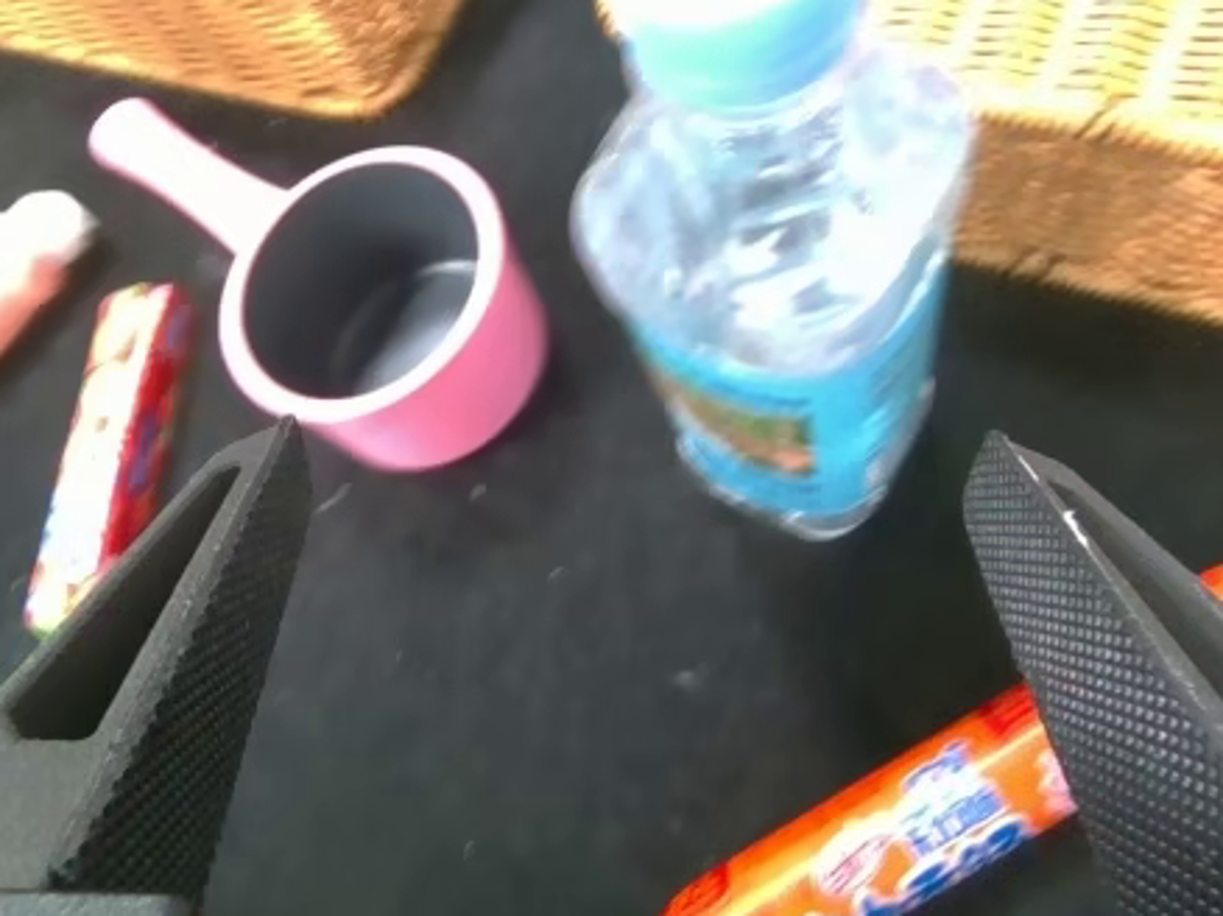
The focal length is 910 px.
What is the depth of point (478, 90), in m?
0.340
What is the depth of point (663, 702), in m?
0.250
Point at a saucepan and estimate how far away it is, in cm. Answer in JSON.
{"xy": [386, 342], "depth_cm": 31.6}
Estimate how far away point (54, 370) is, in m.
0.362
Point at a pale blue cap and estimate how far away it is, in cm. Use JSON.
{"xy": [727, 48], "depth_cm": 11.1}
